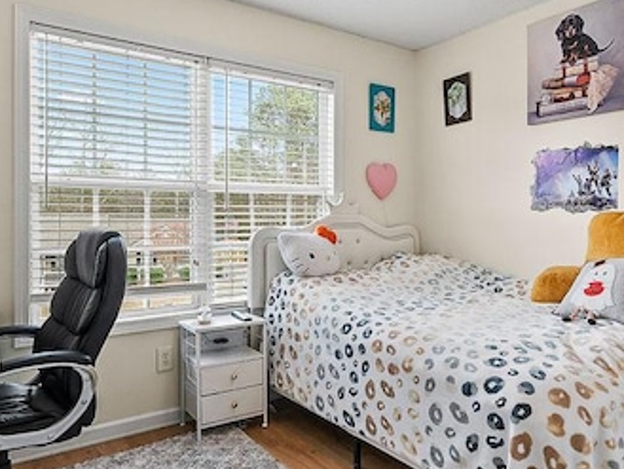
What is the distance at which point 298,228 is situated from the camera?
3412 millimetres

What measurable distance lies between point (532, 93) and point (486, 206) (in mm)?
785

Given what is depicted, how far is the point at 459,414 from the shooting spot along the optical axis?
5.93ft

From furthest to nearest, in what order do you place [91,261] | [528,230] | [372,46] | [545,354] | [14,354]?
[372,46] > [528,230] > [14,354] > [91,261] > [545,354]

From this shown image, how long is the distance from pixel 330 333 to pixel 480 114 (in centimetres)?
192

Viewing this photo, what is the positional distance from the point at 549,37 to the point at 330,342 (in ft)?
7.23

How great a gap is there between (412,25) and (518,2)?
717 millimetres

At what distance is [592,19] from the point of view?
273 cm

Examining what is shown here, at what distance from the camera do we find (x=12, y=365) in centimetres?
175

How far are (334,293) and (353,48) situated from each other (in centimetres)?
187

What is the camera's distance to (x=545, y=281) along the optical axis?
2571mm

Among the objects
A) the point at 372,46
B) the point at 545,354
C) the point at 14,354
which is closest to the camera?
the point at 545,354

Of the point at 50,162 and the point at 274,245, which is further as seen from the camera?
the point at 274,245

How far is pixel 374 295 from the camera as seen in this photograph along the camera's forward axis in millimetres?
2807

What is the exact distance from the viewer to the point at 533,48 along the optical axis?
121 inches

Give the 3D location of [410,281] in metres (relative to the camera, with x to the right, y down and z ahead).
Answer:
(0.62, 0.29, 3.20)

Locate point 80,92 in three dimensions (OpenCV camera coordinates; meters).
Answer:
(-1.18, -0.74, 2.76)

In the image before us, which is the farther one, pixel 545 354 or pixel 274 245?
pixel 274 245

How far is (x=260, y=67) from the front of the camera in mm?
3259

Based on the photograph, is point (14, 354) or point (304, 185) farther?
point (304, 185)

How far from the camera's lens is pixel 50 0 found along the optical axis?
104 inches

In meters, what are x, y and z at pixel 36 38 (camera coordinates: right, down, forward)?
(-1.35, -0.98, 2.66)

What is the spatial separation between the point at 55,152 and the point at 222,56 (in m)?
1.08
